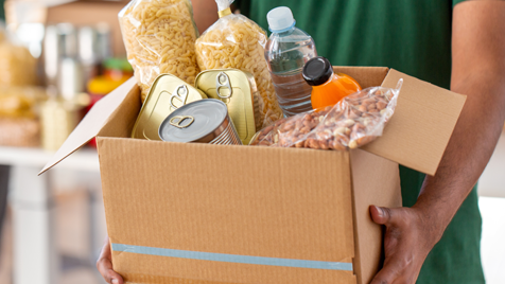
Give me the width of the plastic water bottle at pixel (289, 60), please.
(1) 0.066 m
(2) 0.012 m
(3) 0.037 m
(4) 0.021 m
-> 1
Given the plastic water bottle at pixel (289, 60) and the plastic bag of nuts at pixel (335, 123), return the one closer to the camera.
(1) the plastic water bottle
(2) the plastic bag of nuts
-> 2
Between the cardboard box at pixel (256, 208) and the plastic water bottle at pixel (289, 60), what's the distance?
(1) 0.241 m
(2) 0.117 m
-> 1
